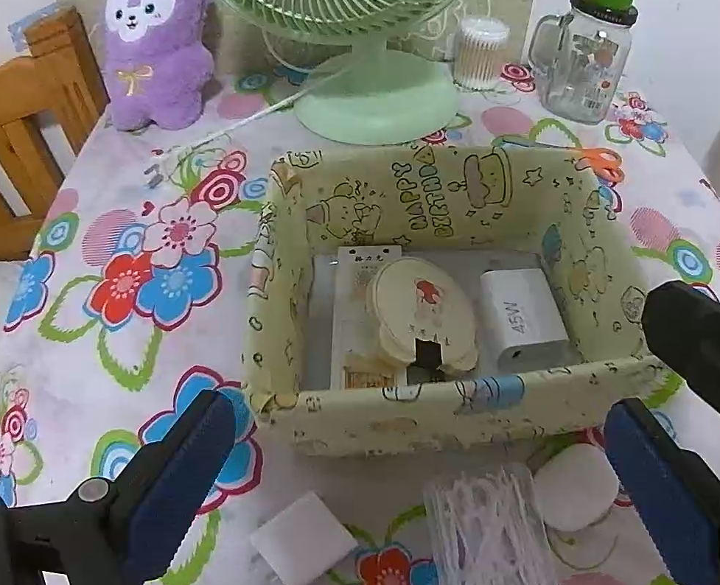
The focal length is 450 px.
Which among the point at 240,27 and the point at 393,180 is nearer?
the point at 393,180

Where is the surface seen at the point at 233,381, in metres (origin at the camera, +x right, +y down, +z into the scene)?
(-0.086, 0.060, 0.292)

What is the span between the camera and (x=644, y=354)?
0.638 ft

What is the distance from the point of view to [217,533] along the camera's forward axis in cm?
23.6

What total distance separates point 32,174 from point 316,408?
0.687 meters

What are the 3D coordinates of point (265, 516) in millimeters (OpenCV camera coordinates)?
(-59, 133, 242)

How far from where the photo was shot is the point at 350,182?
276 millimetres

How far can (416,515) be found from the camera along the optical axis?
0.239 m

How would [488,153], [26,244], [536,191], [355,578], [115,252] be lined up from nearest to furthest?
1. [355,578]
2. [488,153]
3. [536,191]
4. [115,252]
5. [26,244]

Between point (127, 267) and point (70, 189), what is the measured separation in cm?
16.1

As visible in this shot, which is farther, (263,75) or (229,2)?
(263,75)

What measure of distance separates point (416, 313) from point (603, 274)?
0.374 feet

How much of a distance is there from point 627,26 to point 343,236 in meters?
0.351

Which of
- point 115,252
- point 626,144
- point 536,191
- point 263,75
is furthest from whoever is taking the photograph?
point 263,75

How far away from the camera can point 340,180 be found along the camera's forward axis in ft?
0.904

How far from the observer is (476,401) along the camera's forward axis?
17.7cm

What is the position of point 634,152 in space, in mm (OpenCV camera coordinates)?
(297, -152, 410)

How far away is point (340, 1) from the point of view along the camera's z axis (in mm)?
272

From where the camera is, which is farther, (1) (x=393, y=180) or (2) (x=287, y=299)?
(1) (x=393, y=180)

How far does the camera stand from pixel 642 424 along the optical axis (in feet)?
0.291

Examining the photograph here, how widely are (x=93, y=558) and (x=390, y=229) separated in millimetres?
273

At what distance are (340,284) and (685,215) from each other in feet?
1.127

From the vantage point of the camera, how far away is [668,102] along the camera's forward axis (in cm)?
56.5
